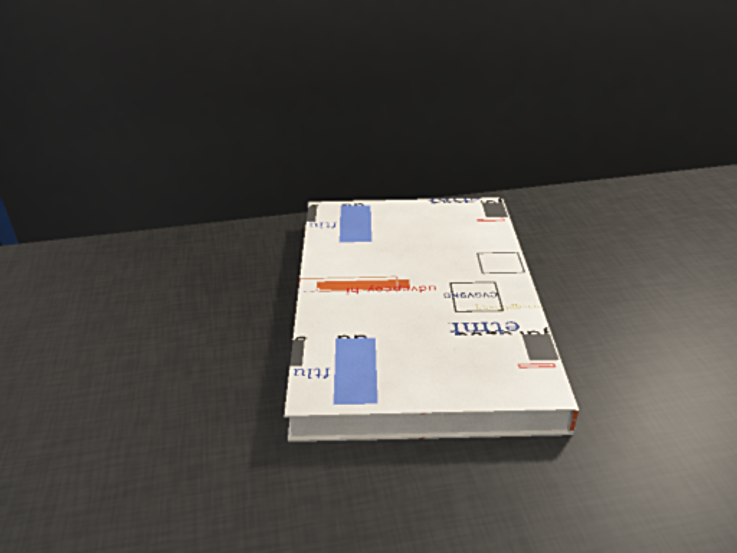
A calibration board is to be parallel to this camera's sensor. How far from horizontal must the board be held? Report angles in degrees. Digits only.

54

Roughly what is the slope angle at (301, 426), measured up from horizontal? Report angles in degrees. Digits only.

90

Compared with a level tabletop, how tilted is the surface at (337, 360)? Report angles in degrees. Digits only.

0

